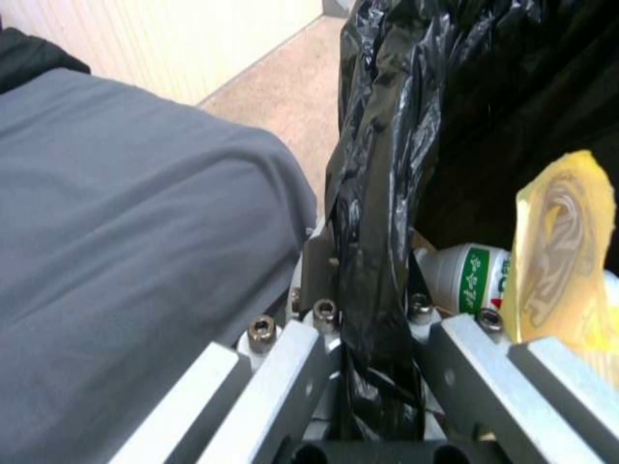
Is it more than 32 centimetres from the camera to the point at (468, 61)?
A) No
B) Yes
A) No
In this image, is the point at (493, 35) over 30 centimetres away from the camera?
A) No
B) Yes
A) No
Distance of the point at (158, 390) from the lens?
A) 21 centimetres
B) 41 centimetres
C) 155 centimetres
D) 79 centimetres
A) 21 centimetres
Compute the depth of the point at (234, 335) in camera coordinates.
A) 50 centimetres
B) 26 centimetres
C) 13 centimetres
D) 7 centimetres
B) 26 centimetres
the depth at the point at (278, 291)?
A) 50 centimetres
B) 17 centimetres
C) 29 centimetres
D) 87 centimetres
C) 29 centimetres
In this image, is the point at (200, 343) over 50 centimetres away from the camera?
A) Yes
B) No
B) No
